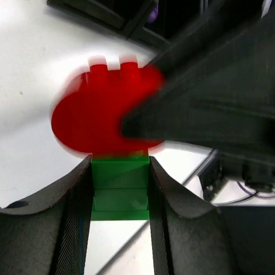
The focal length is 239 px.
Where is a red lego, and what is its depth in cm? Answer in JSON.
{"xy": [95, 118], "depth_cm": 11.1}
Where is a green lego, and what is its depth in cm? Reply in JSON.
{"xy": [120, 188], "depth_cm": 13.6}
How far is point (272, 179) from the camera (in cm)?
46.0
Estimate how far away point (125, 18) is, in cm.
33.5
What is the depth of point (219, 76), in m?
0.093
